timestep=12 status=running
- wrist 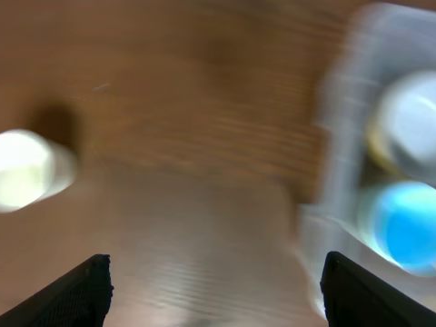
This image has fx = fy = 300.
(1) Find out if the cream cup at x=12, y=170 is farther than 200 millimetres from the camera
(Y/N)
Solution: Y
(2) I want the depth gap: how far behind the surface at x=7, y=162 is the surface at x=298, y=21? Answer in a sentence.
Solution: I'd say 89 millimetres.
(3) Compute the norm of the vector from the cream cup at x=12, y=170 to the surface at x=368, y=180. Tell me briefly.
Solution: Approximately 423 millimetres.
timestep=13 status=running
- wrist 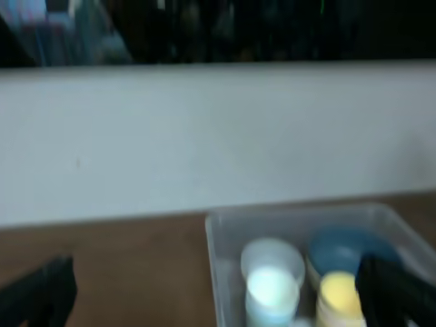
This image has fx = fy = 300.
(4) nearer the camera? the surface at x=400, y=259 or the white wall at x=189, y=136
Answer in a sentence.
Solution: The surface at x=400, y=259 is the nearer one.
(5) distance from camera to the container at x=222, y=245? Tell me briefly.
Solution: Depth: 631 millimetres.
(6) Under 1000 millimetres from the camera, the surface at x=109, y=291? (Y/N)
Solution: Y
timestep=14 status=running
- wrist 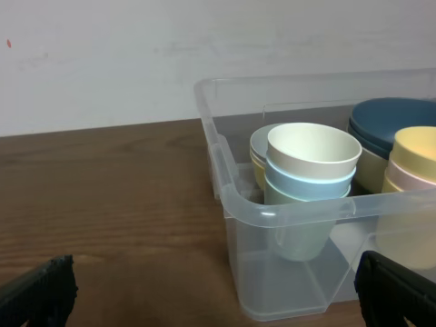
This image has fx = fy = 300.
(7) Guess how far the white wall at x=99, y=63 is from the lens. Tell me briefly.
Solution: Somewhere near 521 millimetres.
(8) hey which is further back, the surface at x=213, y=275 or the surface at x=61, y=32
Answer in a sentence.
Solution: It's the surface at x=61, y=32.
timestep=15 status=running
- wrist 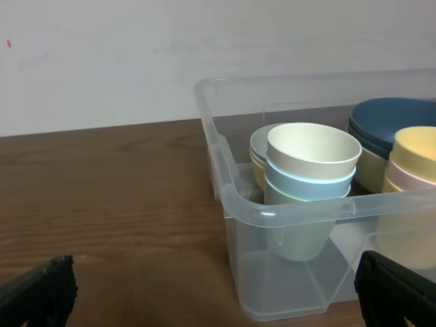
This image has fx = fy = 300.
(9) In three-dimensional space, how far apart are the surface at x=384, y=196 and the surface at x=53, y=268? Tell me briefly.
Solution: About 179 millimetres apart.
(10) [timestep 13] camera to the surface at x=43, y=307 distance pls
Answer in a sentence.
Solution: Its depth is about 76 millimetres.
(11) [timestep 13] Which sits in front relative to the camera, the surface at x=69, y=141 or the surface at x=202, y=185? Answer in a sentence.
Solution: The surface at x=69, y=141 is nearer the lens.
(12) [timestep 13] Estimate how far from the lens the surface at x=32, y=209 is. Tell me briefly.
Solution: Depth: 735 millimetres.
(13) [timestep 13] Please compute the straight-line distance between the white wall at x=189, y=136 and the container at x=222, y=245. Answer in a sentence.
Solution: I get 263 millimetres.
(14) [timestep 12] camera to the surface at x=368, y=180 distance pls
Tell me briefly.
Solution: Approximately 388 millimetres.
